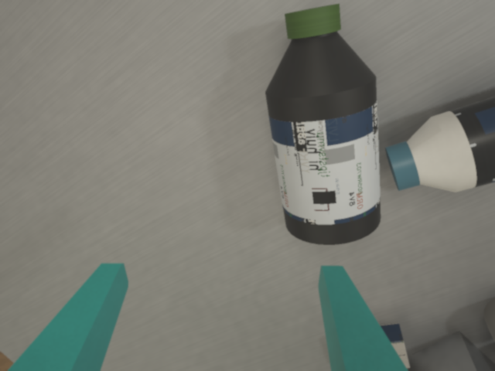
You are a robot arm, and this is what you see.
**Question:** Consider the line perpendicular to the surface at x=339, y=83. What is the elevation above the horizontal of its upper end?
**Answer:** 49°

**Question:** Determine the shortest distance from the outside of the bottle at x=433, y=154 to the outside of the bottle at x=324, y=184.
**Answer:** 0.006 meters

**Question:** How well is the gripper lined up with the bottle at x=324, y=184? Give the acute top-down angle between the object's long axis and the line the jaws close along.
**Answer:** 80°

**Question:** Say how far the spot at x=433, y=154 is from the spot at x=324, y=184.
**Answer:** 0.068 meters

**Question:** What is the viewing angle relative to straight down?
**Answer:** 28°

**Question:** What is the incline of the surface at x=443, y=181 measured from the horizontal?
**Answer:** 38°

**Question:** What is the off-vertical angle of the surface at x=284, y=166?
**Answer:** 38°

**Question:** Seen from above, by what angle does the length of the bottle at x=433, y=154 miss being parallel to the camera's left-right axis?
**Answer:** 23°

